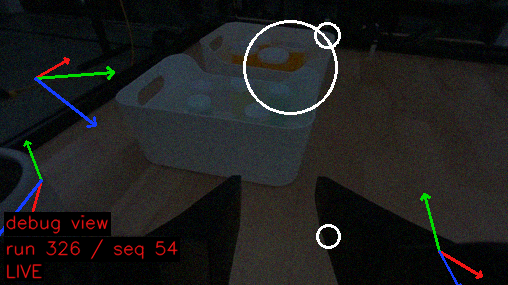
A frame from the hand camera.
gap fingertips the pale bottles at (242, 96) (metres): 0.22
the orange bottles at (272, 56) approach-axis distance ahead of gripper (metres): 0.30
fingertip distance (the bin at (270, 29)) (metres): 0.42
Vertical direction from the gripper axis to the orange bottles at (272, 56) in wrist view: up
